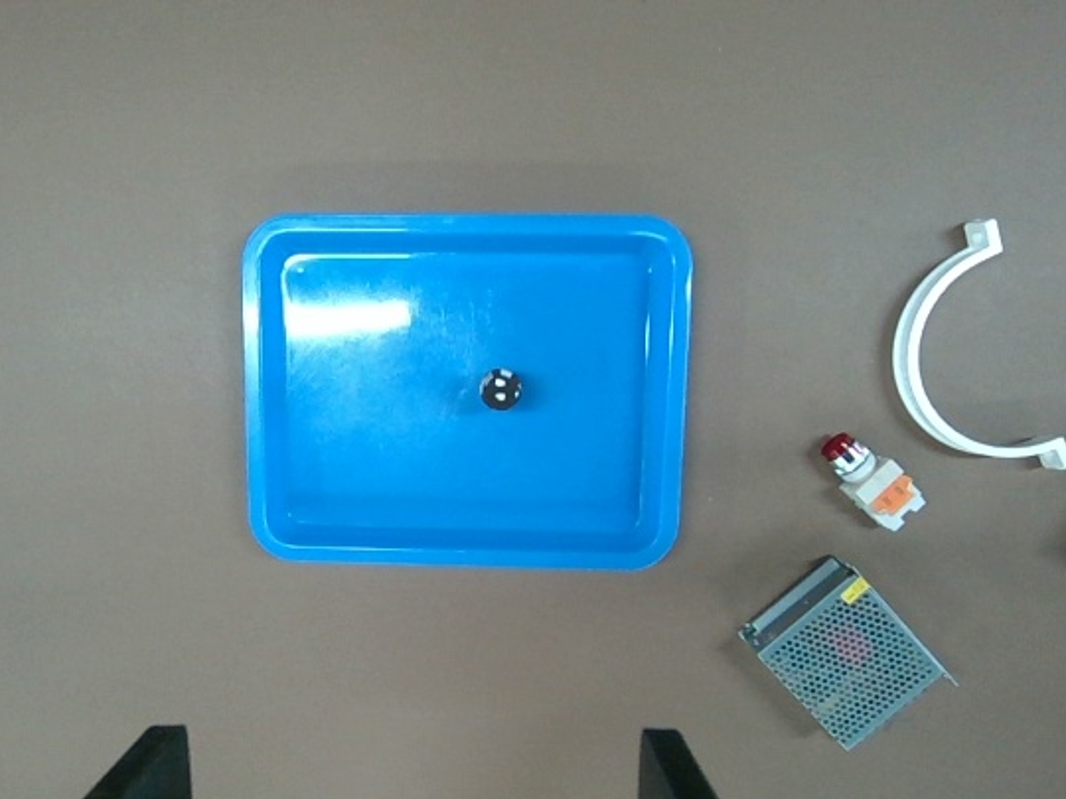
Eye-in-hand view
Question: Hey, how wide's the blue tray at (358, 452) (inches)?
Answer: 13.2 in

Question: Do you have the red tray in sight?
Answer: Nope

